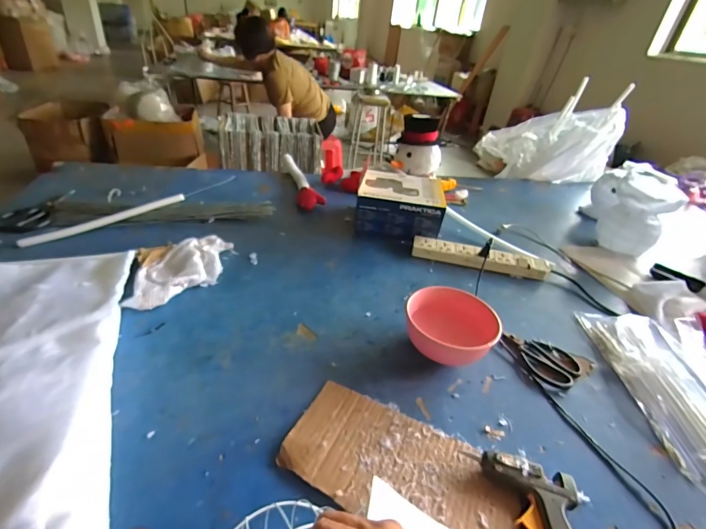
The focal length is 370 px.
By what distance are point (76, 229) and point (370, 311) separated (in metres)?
0.651

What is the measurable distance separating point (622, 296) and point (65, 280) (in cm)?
108.1

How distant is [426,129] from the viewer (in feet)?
3.990

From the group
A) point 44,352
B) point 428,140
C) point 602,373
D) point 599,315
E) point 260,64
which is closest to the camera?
point 44,352

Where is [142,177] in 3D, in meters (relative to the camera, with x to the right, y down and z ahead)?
(-0.612, -0.254, 1.071)

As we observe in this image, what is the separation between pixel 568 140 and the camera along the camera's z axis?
136.4cm

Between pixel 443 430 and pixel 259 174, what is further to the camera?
pixel 259 174

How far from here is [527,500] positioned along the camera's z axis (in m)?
0.424

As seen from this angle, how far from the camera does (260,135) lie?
1.671 meters

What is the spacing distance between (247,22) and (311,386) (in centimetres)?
209.1

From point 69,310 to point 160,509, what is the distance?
0.950 feet

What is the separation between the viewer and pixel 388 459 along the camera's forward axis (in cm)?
45.5

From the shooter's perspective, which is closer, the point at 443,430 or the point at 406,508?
the point at 406,508

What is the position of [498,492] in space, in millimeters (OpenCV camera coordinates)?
(171, 270, 434)

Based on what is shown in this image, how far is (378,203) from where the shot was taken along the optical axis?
88.2cm

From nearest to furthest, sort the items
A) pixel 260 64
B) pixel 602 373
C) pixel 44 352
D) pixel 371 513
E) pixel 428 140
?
pixel 371 513
pixel 44 352
pixel 602 373
pixel 428 140
pixel 260 64

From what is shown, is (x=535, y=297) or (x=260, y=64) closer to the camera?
(x=535, y=297)

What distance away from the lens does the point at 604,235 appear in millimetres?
996

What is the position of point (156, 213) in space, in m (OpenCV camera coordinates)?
(-0.453, -0.119, 0.850)

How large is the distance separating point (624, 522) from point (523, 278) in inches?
19.69

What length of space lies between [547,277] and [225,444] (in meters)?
0.738

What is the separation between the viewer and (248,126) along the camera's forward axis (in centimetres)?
183.9

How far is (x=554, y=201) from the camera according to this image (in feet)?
4.172
